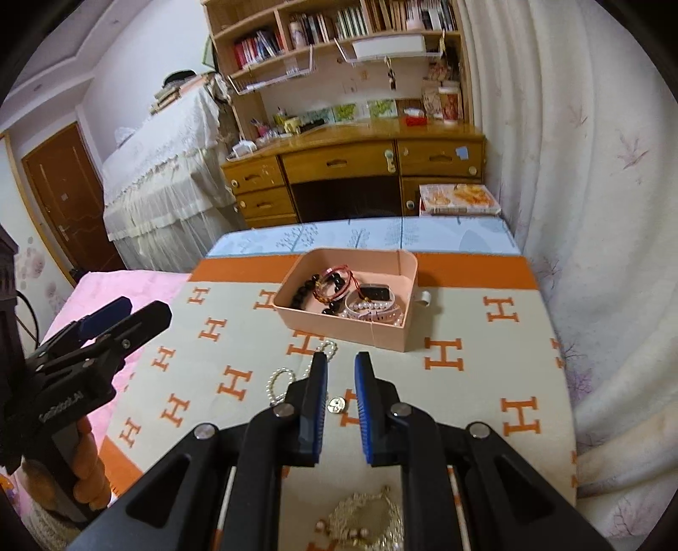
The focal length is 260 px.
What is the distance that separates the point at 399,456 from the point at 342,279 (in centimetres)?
32.8

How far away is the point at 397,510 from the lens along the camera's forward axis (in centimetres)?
17.1

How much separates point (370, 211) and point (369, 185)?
0.205m

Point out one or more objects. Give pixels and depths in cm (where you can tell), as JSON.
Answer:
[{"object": "round pendant", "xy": [336, 405], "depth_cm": 26.4}, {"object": "dark bead bracelet", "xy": [302, 293]}, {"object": "pearl necklace", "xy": [278, 384]}, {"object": "pink tray", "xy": [339, 329], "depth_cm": 30.9}, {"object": "pearl bracelet", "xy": [373, 313]}, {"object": "H-patterned blanket", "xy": [466, 403], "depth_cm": 23.2}]

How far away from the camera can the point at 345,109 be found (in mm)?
1213

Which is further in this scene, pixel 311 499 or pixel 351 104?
pixel 351 104

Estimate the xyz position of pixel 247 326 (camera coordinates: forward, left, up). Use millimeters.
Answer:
(375, 141, -53)

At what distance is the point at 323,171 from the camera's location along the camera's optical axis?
1005 millimetres

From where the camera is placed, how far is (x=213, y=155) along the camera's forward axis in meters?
1.128

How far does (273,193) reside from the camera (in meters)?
1.139

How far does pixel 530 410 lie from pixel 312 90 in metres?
1.638

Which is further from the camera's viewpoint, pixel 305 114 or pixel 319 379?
pixel 305 114

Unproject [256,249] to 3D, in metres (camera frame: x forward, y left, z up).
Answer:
(0.532, 0.180, 0.092)

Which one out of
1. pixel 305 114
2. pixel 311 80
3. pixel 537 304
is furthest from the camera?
pixel 305 114

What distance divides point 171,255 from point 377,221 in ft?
5.093

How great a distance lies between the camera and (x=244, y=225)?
1377mm

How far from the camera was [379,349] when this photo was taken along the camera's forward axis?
0.305 meters

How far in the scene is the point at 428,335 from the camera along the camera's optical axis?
30.3 cm
